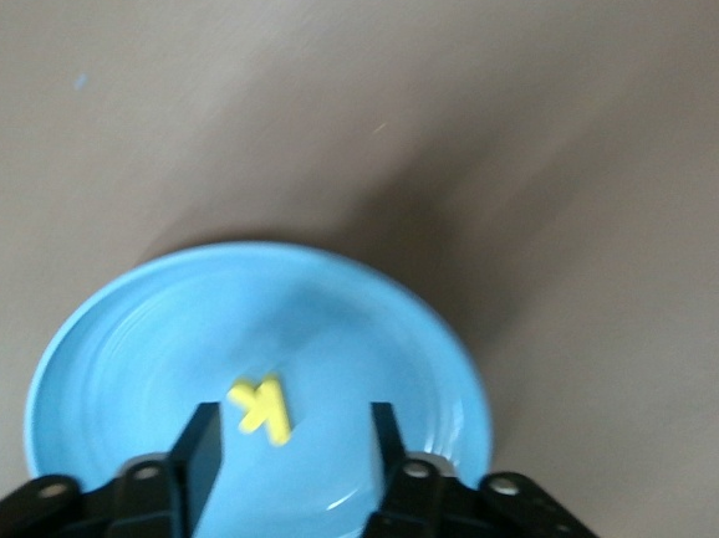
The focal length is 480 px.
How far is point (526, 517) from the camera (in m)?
0.10
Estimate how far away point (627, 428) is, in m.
0.23
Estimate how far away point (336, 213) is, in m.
0.20
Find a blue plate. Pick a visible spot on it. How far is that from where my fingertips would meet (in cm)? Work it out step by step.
Where the fingertips would meet: pixel (294, 427), depth ~ 16.4 cm
Blue plate: pixel (205, 317), depth ~ 20.6 cm
Forward = object depth - fingertip depth = 20.6 - 16.4 = 4.2 cm
Right of the fingertips ~ -4.1 cm
Down from the fingertips ~ -3.1 cm
Straight-line distance = sqrt(forward**2 + right**2 + down**2) = sqrt(4.2**2 + (-4.1)**2 + (-3.1)**2) = 6.6 cm
